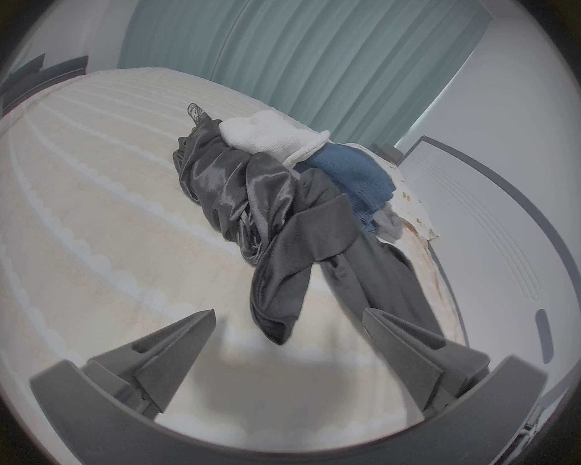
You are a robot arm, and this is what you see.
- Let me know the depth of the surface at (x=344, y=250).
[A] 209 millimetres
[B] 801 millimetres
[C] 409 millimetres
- A
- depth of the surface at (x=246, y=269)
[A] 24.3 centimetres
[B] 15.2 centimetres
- B
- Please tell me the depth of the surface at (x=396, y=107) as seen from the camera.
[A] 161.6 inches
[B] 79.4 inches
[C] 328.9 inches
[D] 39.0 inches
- D
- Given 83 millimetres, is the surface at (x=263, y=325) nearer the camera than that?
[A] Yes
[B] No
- B
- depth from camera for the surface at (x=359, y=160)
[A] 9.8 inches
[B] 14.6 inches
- A
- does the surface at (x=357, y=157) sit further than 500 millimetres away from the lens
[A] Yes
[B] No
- B
